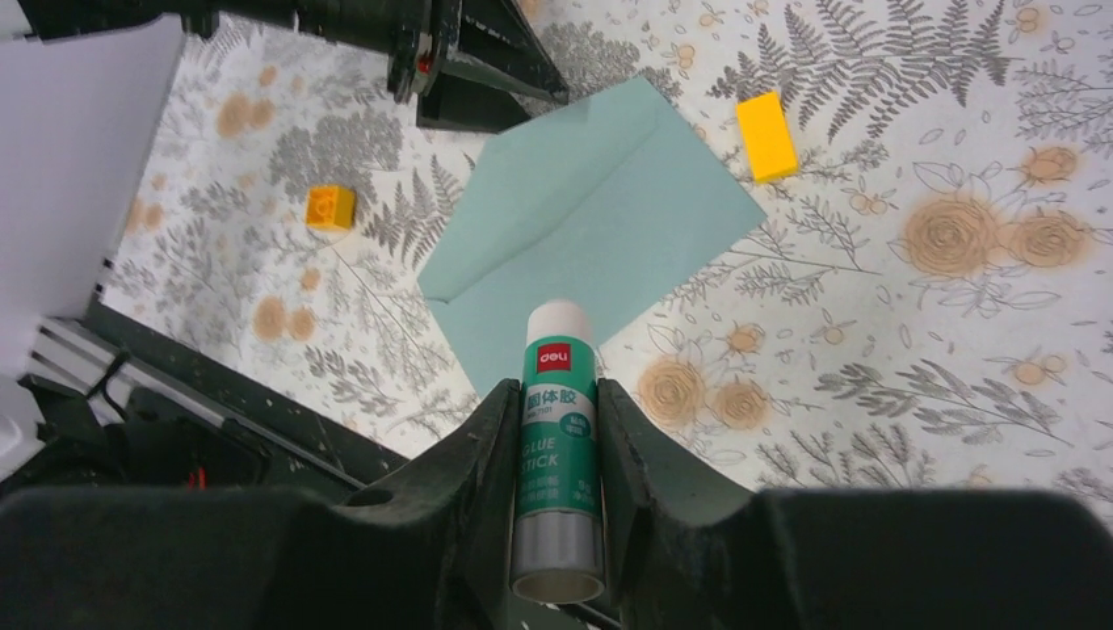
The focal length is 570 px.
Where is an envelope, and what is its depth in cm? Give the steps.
Pixel: (604, 204)
Edge pixels: (437, 323), (692, 131)
Size in pixels = sqrt((692 - 437)**2 + (323 - 131)**2) = 319 px
Real size ~ 22.2 cm
Distance from the camera = focal length * real size / size in pixels = 570 * 22.2 / 319 = 39.7 cm
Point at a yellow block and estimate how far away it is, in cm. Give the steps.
Pixel: (763, 124)
Edge pixels: (744, 144), (788, 131)
Size in pixels = sqrt((788 - 744)**2 + (144 - 131)**2) = 46 px
Real size ~ 2.5 cm
Distance from the camera = focal length * real size / size in pixels = 570 * 2.5 / 46 = 31.0 cm
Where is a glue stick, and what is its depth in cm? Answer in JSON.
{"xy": [558, 504], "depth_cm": 11.3}
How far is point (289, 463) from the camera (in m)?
0.462
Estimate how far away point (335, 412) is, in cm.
45.2
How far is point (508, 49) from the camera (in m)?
0.328
